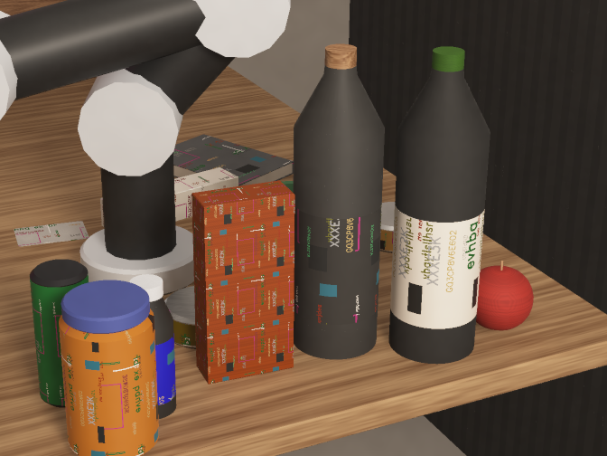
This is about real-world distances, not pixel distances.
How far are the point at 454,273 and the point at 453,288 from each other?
1.6cm

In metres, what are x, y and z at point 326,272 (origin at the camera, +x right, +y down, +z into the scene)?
(0.023, 0.044, 1.221)

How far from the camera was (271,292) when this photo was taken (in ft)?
3.93

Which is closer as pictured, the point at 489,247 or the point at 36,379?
the point at 36,379

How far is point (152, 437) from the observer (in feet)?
3.60

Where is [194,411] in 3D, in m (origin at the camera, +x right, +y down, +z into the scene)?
(-0.102, 0.172, 1.168)

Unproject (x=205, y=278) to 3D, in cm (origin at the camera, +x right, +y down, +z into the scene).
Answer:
(-9.2, 4.7, 116.5)

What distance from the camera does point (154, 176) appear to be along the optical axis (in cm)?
135.2

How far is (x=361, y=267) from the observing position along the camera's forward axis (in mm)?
1225

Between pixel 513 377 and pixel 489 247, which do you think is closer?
pixel 513 377

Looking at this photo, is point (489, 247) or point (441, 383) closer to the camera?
point (441, 383)

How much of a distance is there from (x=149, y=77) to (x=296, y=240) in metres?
0.24

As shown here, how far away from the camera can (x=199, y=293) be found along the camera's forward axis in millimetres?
1193

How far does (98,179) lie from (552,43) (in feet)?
2.24

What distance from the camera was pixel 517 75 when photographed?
6.258ft

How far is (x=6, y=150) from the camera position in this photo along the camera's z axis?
70.69 inches

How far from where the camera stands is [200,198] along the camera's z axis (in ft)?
3.78

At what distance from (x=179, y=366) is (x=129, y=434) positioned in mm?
174

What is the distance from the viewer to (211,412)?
1167mm

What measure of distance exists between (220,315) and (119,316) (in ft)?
0.56

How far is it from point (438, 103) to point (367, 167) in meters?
0.09
